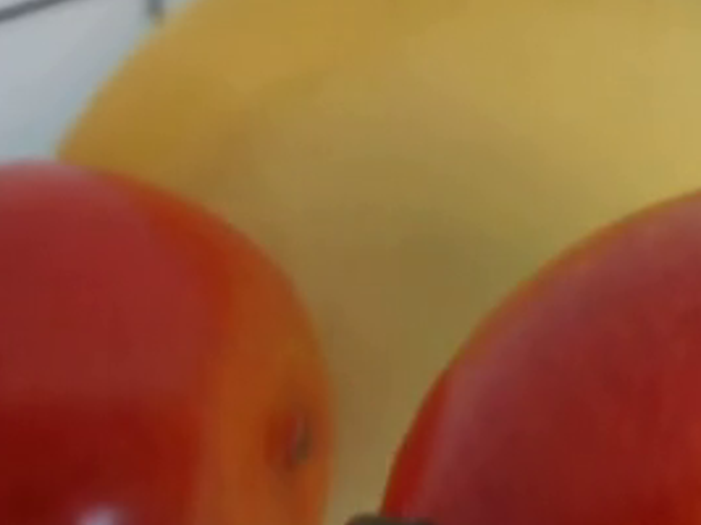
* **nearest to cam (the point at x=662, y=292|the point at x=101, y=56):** the point at x=662, y=292
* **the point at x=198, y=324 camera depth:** 0.203 metres
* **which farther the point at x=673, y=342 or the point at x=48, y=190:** the point at x=48, y=190
